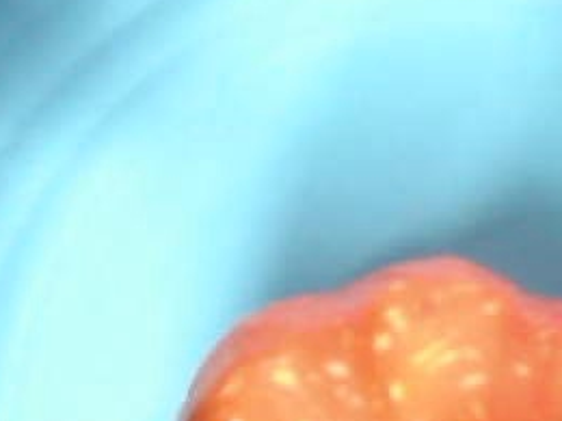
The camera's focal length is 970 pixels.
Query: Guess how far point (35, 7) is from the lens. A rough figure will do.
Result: 0.16 meters
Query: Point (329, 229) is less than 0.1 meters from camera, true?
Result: no
